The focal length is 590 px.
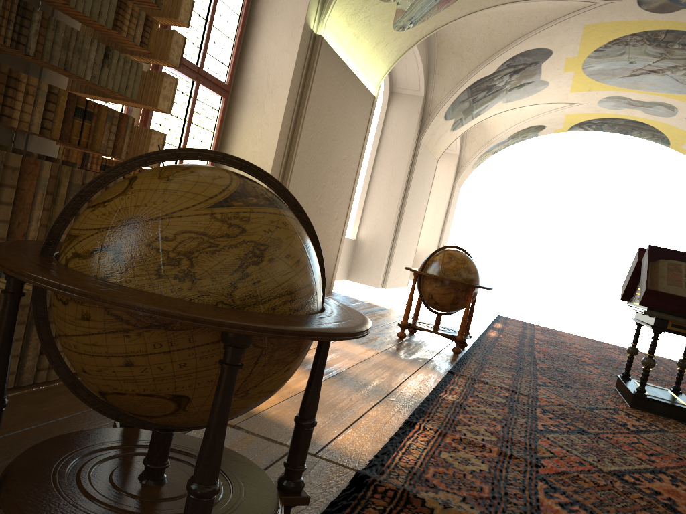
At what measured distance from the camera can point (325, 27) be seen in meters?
8.71

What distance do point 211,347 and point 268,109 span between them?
721cm

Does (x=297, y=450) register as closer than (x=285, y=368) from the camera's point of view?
No

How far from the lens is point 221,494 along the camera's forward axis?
216 cm

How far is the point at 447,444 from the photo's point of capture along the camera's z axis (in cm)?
403

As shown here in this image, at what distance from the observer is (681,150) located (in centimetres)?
2229

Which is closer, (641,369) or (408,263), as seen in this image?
(641,369)

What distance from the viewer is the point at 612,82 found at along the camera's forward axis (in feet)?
58.1

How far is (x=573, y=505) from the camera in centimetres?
346

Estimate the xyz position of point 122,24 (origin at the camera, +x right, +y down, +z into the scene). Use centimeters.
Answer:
(-142, -157, 382)

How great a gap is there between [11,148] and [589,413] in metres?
5.69

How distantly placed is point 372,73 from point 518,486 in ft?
29.7

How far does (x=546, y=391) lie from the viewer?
6767 mm

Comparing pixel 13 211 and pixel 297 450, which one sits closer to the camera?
pixel 297 450

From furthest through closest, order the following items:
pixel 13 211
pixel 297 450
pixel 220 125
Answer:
1. pixel 220 125
2. pixel 13 211
3. pixel 297 450

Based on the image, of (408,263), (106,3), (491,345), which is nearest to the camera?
(106,3)

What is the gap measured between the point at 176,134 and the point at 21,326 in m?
4.91

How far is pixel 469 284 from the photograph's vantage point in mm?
7891

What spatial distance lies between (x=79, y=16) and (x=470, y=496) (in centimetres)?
362

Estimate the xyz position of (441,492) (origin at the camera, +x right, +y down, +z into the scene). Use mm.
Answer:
(532, 1205, 3201)

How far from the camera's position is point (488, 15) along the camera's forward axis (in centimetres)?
1354

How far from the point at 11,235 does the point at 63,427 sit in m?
1.21

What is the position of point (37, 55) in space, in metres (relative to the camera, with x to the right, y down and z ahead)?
(-1.73, -1.21, 3.36)
